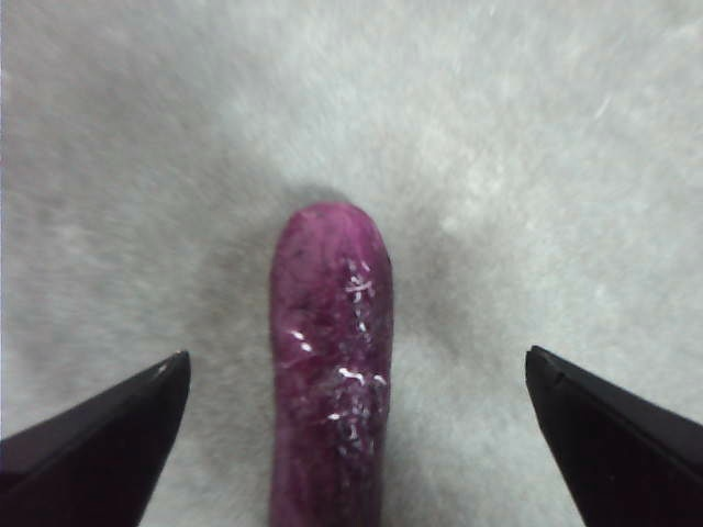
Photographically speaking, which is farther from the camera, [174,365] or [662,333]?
[662,333]

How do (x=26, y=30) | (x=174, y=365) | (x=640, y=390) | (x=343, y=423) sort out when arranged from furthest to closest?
(x=26, y=30)
(x=640, y=390)
(x=343, y=423)
(x=174, y=365)

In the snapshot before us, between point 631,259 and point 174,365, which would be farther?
point 631,259

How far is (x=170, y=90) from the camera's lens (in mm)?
194

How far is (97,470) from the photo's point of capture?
0.092m

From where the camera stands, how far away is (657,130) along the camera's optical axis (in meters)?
0.186

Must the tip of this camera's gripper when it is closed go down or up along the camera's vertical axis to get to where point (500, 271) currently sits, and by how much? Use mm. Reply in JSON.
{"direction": "up", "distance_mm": 24}

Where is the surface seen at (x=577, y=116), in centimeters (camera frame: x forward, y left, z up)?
(18.7, -8.1, 5.5)

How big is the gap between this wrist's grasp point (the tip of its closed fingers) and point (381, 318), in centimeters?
2.6

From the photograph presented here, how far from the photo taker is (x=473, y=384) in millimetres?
179

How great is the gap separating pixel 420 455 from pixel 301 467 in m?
0.051

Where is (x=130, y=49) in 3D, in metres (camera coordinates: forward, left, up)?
(0.196, 0.090, 0.084)

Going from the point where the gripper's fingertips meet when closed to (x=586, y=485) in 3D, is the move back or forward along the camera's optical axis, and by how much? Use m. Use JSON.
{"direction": "back", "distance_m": 0.026}

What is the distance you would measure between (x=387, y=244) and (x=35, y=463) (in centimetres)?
12.9

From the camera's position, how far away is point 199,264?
0.187m

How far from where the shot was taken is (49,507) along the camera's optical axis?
0.262ft

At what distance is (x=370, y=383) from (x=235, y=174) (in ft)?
0.313

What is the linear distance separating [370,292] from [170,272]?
0.268 ft

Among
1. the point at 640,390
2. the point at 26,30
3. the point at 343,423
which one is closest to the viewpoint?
the point at 343,423

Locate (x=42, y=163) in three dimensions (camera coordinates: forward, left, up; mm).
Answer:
(193, 122, 39)

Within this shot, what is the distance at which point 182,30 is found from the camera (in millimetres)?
196

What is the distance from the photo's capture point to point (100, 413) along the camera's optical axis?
9.5 cm

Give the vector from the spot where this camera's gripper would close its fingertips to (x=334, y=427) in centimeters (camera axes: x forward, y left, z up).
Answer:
(1.3, 0.7, -2.1)

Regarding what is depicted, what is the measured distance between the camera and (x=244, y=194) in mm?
189

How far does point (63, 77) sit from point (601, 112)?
0.679 ft

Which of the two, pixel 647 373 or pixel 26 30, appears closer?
pixel 647 373

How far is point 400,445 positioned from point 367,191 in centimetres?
9.3
